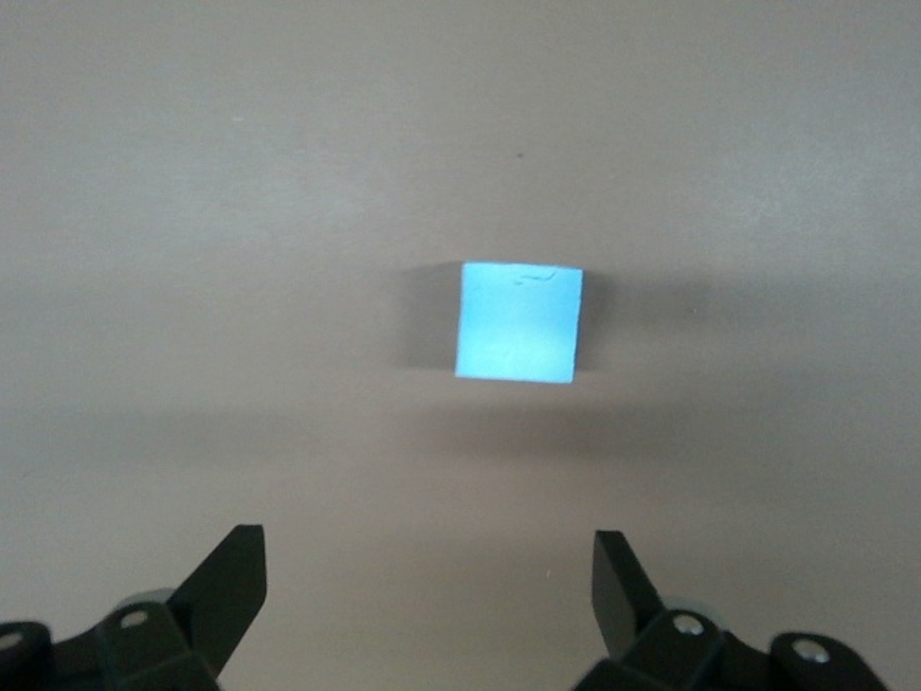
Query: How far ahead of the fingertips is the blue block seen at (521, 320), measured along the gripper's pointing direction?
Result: 13 cm
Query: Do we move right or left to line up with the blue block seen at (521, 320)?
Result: right
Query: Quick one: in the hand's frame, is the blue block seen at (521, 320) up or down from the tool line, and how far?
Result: 7 cm up
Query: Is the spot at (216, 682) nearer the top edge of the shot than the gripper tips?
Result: no
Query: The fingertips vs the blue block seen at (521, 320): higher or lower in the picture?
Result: lower
